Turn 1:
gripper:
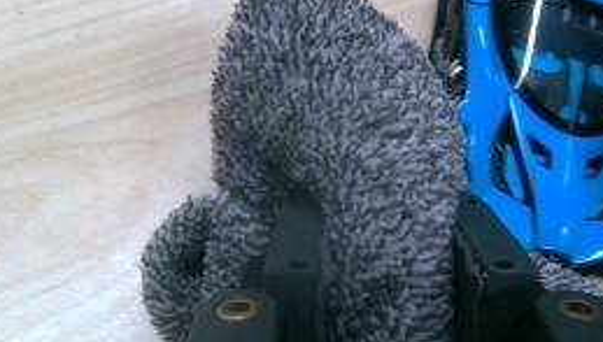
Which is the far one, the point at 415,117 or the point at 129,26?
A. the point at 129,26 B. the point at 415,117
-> A
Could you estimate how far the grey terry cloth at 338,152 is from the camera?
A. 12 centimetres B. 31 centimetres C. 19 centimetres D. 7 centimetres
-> D
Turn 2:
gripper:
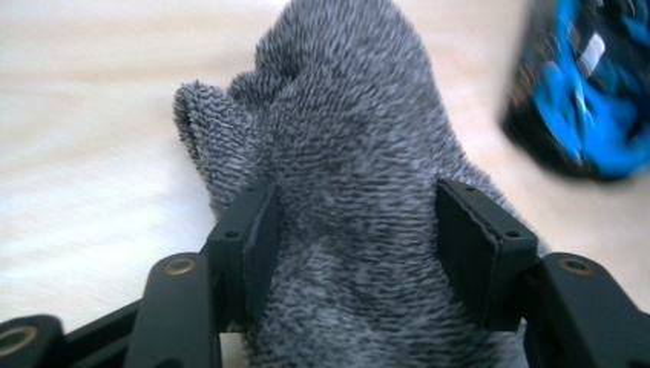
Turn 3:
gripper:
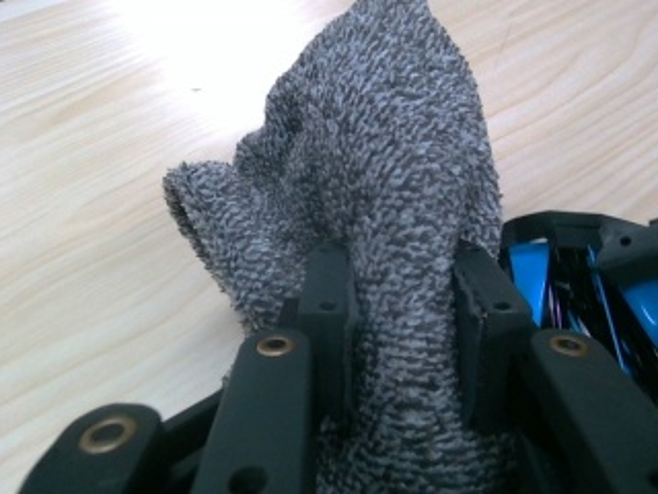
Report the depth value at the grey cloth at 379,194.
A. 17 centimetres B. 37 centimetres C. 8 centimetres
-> C
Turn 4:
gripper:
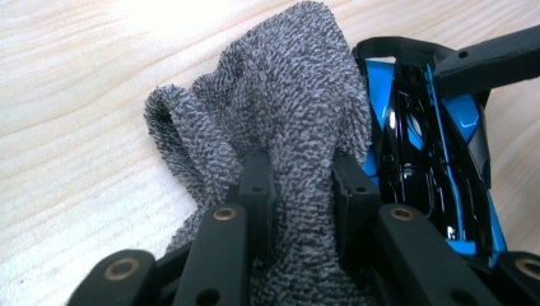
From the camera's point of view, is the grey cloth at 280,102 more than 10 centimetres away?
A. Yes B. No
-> B
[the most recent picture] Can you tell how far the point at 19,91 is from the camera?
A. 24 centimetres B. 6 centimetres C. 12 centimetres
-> C
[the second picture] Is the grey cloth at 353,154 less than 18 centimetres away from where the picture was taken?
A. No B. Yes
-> B
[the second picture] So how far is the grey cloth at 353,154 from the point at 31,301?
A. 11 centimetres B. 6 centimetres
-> A
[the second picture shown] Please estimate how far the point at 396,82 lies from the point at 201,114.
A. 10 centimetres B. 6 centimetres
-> B
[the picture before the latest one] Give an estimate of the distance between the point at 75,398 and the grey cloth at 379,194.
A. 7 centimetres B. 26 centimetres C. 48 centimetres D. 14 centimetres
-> D
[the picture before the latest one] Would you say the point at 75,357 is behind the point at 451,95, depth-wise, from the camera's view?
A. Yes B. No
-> A
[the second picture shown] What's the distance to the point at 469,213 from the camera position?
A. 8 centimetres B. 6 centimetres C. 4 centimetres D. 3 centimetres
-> A
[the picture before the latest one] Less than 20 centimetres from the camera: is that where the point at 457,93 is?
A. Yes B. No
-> A
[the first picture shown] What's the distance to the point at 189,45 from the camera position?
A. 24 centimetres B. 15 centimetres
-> B
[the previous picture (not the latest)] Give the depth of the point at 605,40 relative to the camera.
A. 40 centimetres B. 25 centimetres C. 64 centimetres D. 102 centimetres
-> B
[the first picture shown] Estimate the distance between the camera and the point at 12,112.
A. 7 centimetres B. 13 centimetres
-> B
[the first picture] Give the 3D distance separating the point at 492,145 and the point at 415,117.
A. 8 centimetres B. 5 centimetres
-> B
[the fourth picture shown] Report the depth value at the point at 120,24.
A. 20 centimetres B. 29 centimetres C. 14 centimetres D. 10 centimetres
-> C
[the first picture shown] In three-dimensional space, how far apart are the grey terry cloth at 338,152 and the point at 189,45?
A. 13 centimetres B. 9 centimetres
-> B
